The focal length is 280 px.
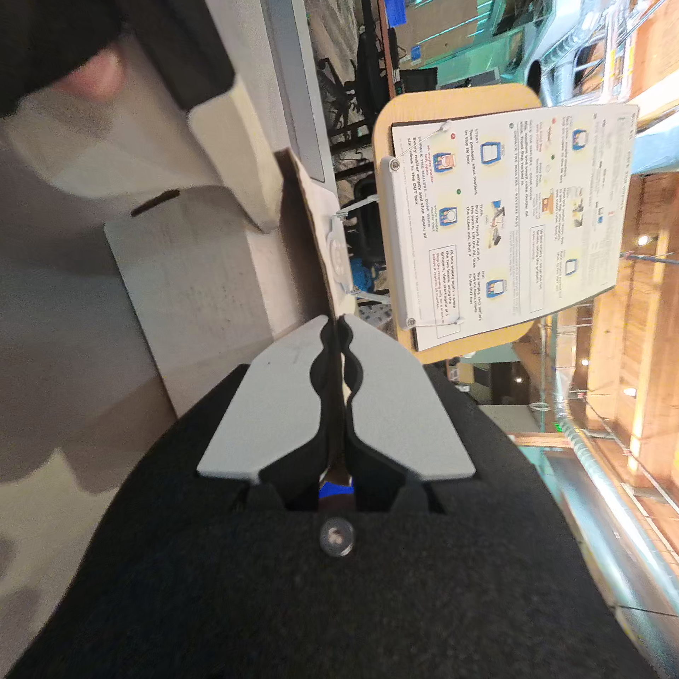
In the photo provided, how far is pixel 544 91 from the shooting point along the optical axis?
428.0 cm

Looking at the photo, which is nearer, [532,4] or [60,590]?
[60,590]

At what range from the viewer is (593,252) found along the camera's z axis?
47.1cm

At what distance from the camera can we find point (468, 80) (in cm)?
145.5

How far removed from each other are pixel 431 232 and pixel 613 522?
18.550ft

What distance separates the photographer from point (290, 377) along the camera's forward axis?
89 millimetres

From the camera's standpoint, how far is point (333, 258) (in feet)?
1.541

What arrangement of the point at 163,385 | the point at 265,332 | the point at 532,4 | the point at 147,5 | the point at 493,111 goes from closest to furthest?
the point at 147,5, the point at 265,332, the point at 163,385, the point at 493,111, the point at 532,4

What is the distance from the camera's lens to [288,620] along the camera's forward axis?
4.0 centimetres

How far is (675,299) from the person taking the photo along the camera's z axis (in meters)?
3.099

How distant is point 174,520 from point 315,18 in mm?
3825

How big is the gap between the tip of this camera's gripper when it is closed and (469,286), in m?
0.333

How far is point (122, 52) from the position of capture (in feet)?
0.199

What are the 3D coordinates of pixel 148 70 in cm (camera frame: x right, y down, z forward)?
(-4.3, -6.0, 6.4)

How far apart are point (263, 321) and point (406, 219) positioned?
0.305 meters

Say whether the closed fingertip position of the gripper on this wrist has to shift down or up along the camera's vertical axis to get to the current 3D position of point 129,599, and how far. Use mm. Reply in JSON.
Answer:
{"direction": "down", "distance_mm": 48}

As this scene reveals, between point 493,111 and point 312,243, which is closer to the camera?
point 312,243

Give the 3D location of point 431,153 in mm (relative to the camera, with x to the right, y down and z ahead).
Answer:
(114, -229, 350)

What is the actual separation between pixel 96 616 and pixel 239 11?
18.15 inches

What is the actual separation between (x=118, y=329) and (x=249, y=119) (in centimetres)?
14.2

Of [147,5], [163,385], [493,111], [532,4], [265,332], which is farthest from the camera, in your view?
[532,4]

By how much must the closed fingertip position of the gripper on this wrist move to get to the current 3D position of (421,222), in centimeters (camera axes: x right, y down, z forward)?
(10.6, -14.0, 22.3)

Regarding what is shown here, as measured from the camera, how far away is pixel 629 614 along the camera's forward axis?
3.151 m

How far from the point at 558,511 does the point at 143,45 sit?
0.406 feet

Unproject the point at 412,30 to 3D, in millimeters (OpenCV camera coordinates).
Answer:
(1087, -4622, 4263)

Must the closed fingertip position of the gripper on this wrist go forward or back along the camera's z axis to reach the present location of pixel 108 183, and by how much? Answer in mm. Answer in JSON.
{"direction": "back", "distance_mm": 65}

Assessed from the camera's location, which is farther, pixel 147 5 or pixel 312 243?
pixel 312 243
